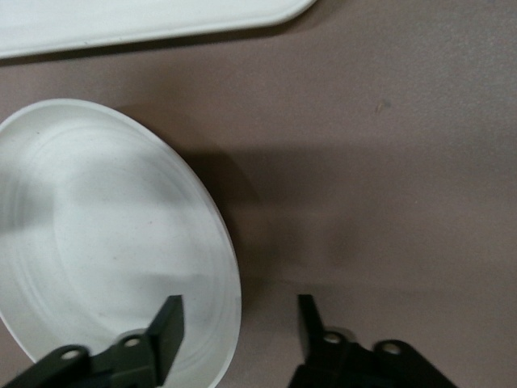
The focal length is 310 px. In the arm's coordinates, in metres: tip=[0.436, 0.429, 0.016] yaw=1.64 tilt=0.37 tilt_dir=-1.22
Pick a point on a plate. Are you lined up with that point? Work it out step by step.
Plate: pixel (111, 228)
Going straight down, the gripper lands at: (239, 309)
Error right in the picture ≈ -0.097 m
Error up in the picture ≈ 0.029 m
Picture right, in the arm's axes = (cos(yaw), sin(yaw)) = (cos(1.64), sin(1.64)) = (-0.069, 0.998)
Picture up, in the arm's axes = (-sin(yaw), cos(yaw)) = (-0.998, -0.069)
Move = error right * picture right + error up * picture up = -0.097 * (-0.069, 0.998) + 0.029 * (-0.998, -0.069) = (-0.022, -0.099) m
Goal = tip + move = (0.436, 0.429) + (-0.022, -0.099) = (0.414, 0.330) m
Length of the move = sqrt((-0.022)^2 + (-0.099)^2) = 0.101 m
Lined up (within 0.02 m)? 0.101 >= 0.02, so no
